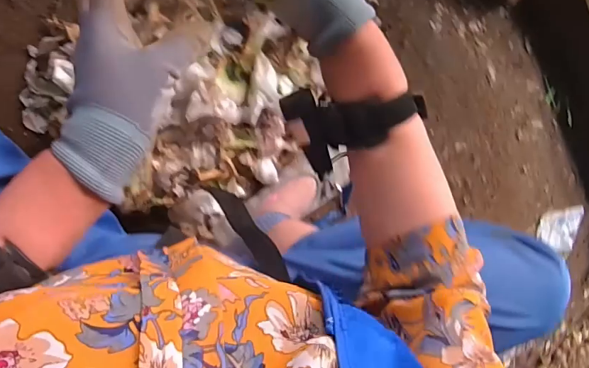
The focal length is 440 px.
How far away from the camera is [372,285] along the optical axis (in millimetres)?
346

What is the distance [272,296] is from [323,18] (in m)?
0.197

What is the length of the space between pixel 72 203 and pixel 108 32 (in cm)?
10.7

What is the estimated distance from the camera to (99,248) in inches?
13.31

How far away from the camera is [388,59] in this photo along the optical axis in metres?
0.309

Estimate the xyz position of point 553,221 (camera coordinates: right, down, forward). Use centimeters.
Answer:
(76.0, 10.4, 109.9)

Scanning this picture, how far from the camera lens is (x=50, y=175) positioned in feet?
0.747

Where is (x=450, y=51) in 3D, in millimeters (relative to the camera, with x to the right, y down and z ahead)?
(282, -227, 710)

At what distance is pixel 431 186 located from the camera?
322 mm

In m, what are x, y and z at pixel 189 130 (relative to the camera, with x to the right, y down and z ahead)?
(-0.129, -0.067, 0.531)

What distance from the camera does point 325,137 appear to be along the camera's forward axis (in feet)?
1.135

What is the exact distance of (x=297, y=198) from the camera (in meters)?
0.632

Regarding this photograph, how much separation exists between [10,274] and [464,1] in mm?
762

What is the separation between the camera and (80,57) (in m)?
0.238

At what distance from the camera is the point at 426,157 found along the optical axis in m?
0.329
